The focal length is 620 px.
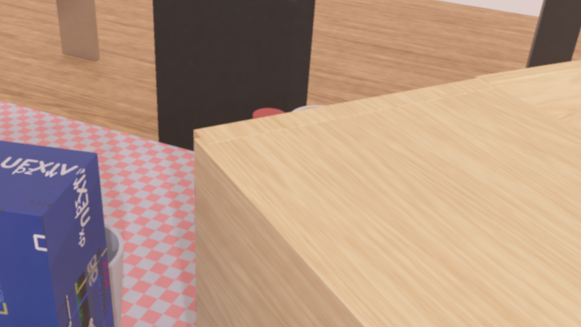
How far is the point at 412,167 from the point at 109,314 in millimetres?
200

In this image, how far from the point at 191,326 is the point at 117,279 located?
12.1 centimetres

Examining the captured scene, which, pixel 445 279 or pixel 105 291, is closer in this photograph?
pixel 445 279

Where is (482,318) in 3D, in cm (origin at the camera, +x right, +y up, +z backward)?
(7.0, -5.7, -22.6)

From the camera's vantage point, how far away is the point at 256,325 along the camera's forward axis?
1.013ft

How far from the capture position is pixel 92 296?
345 mm

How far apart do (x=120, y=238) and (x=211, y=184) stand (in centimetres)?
13.5

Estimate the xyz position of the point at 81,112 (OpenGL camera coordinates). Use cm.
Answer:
(-87.1, 21.3, -259.9)

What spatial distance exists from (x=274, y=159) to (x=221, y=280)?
7.5cm

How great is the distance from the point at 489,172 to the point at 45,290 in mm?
228

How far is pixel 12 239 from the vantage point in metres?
0.28

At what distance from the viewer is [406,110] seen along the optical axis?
1.264ft

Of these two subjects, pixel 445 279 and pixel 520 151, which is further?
pixel 520 151

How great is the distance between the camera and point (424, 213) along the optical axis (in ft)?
0.94

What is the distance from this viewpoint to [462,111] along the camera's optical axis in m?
0.39

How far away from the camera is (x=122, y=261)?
1.382 ft

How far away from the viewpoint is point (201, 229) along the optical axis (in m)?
0.35

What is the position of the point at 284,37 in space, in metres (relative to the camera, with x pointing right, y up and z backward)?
(-0.017, 0.383, -1.887)

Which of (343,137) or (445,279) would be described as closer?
(445,279)

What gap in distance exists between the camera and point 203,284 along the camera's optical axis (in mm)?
369

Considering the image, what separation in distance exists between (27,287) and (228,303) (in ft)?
0.33
